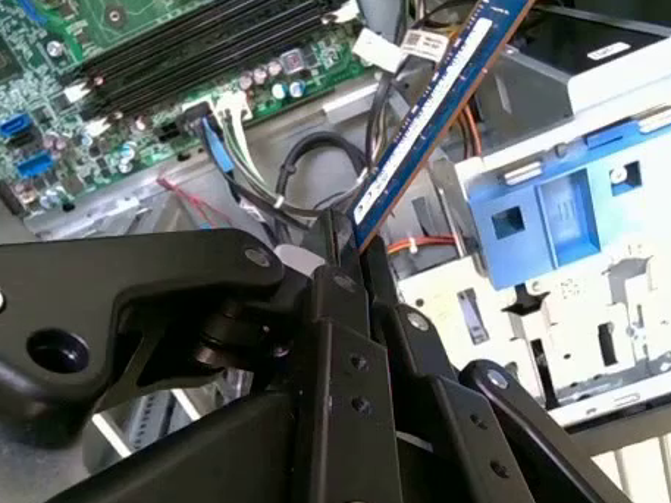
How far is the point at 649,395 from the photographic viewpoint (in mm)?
259

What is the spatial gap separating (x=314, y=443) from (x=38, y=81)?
1.063 feet

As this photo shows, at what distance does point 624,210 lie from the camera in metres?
0.215

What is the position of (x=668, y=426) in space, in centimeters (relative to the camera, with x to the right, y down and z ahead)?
(15.0, 7.9, 26.2)

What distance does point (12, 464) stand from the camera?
6.4cm

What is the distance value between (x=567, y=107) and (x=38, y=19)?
0.272 metres

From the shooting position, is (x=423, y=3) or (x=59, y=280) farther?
(x=423, y=3)

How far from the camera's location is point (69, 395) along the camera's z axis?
65mm

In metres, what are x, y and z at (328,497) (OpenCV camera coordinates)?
(-0.001, 0.028, 0.064)

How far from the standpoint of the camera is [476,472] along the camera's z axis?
0.262ft

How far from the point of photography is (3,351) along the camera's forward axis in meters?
0.064

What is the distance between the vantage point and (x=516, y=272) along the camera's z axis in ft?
0.733

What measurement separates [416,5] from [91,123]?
18.9 centimetres

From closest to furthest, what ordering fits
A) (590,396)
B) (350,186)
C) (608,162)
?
(608,162) < (590,396) < (350,186)

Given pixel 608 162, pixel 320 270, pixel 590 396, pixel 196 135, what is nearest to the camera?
pixel 320 270

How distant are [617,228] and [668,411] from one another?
9.9 cm

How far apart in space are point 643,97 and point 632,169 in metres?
0.025

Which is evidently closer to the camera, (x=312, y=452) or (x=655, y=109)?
(x=312, y=452)

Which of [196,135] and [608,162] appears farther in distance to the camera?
[196,135]

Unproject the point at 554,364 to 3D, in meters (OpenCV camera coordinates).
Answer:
(0.097, 0.050, 0.258)

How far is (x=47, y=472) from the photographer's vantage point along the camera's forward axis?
0.065 m

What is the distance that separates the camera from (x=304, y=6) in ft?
1.027

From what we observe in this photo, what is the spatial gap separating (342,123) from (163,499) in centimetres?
31.8
